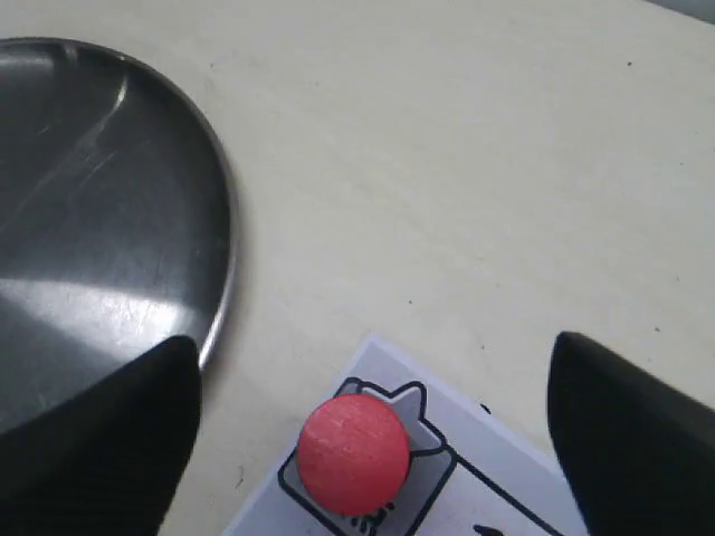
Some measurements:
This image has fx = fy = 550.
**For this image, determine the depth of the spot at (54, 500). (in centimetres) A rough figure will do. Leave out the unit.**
7

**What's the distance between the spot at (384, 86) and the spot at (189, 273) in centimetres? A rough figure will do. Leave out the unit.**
14

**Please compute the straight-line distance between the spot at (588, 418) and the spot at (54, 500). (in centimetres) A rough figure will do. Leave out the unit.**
9

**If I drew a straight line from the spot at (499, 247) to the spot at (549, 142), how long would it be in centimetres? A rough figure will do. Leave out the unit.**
6

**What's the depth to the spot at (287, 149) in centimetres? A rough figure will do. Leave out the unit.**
28

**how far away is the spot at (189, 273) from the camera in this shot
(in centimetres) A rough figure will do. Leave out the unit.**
25

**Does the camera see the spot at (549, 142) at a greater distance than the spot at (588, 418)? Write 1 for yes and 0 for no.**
1

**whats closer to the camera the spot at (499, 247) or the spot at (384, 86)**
spot at (499, 247)

